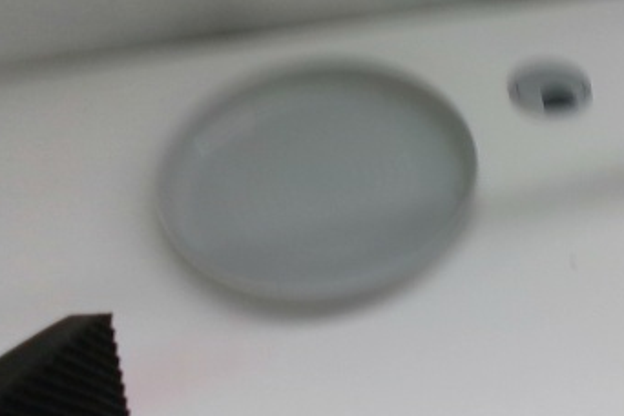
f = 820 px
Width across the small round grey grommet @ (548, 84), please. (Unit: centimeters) 5.4 centimeters
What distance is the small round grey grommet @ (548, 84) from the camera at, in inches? 21.8 inches
